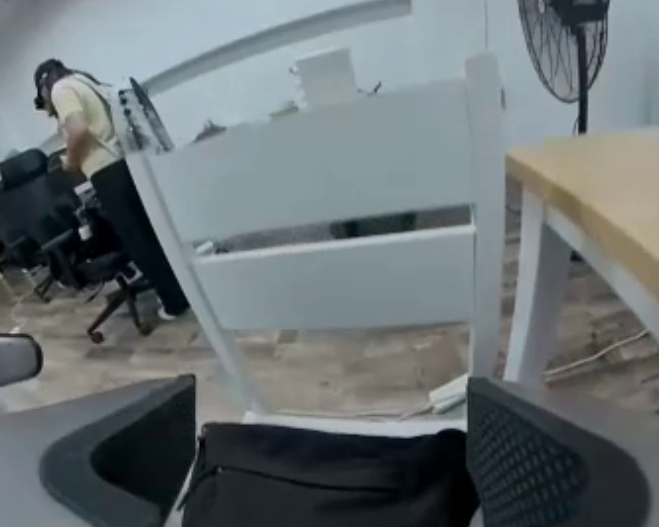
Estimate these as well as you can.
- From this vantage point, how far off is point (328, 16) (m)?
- 2.11 m
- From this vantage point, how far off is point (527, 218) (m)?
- 0.33 m
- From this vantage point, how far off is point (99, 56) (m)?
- 2.31 m
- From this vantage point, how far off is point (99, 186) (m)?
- 1.10 m
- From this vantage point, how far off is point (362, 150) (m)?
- 0.23 m
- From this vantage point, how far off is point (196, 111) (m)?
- 2.74 m
